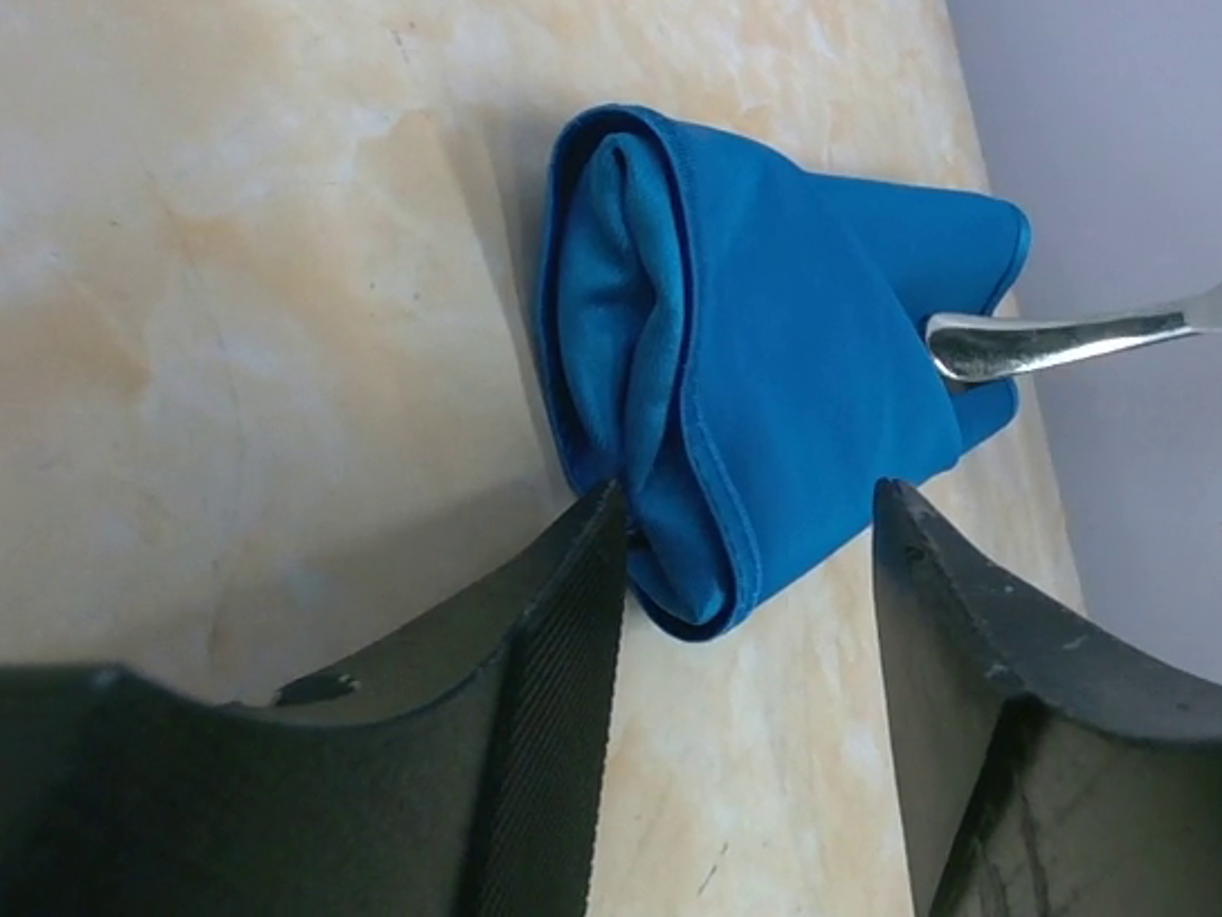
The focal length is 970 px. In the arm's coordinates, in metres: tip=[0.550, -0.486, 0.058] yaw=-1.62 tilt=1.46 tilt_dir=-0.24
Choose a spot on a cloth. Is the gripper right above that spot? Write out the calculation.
Cloth: at (744, 286)
Where the gripper would land: (717, 510)
Gap right in the image ≈ 0.004 m
Gap up in the image ≈ 0.043 m
Image right, in the arm's axes = (cos(yaw), sin(yaw)) = (cos(-1.62), sin(-1.62)) = (-0.049, -0.999)
Image up, in the arm's axes = (-sin(yaw), cos(yaw)) = (0.999, -0.049)
Move = gap right · image right + gap up · image up = 0.004 · (-0.049, -0.999) + 0.043 · (0.999, -0.049) = (0.043, -0.006) m
New position = tip + move = (0.550, -0.486) + (0.043, -0.006) = (0.593, -0.492) m
Distance to move = √(0.043² + (-0.006)²) = 0.043 m
Lined up (within 0.02 m)? 0.043 ≥ 0.02, so no
